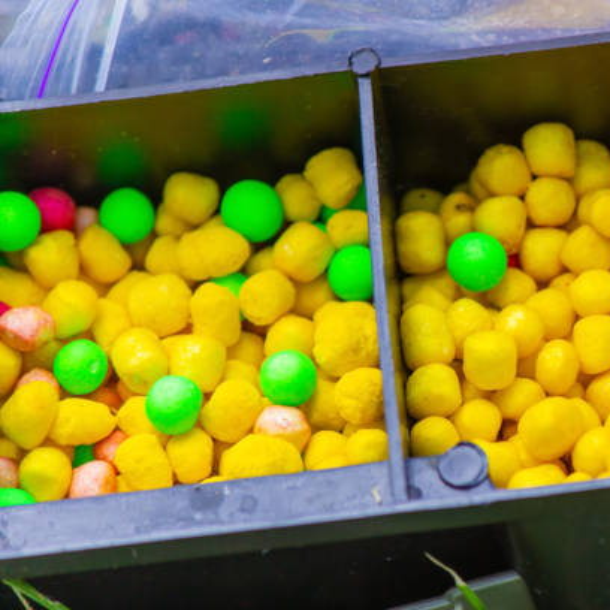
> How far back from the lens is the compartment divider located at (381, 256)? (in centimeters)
Roughly 23.1cm.
